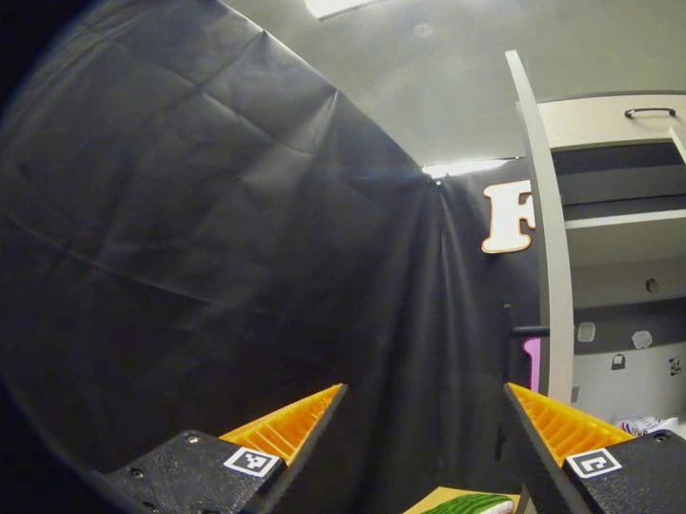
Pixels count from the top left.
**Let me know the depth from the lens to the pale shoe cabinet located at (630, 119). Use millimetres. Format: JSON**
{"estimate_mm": 312}

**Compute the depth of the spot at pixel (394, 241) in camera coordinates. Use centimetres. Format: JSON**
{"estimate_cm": 83.4}

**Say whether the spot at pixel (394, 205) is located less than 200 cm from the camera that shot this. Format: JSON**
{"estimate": true}

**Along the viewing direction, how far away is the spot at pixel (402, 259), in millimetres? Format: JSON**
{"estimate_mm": 844}

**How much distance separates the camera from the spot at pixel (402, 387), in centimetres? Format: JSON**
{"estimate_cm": 74.6}

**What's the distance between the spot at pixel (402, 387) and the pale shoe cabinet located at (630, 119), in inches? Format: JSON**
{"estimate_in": 35.5}

